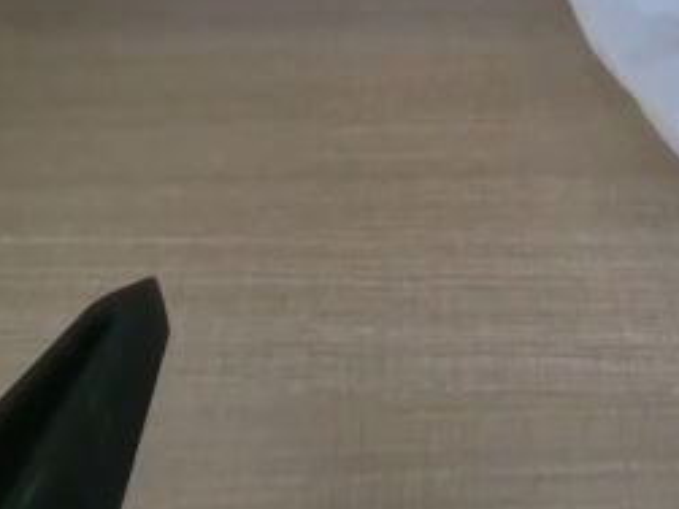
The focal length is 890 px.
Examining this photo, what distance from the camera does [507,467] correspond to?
27.6 cm

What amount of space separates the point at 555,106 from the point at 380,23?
98mm

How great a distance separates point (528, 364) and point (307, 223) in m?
0.10

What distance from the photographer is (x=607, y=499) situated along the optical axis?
26.6cm

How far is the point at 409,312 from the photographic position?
318mm

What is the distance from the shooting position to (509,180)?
14.12 inches

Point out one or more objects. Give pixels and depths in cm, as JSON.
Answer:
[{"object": "counter", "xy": [371, 245], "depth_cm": 34.0}]

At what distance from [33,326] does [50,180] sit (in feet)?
0.24

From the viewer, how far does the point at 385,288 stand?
12.83 inches

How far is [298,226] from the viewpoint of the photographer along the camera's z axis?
0.35 metres

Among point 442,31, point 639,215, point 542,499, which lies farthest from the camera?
point 442,31

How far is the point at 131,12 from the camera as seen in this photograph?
17.55 inches

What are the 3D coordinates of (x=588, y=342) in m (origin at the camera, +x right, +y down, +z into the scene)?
(0.088, 0.031, 0.304)

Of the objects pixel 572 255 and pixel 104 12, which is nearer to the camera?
pixel 572 255

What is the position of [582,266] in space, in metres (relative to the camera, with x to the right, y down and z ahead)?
(0.092, 0.005, 0.327)

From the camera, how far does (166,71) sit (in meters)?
0.41

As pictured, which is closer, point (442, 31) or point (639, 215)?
point (639, 215)

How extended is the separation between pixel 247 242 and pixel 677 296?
0.16m
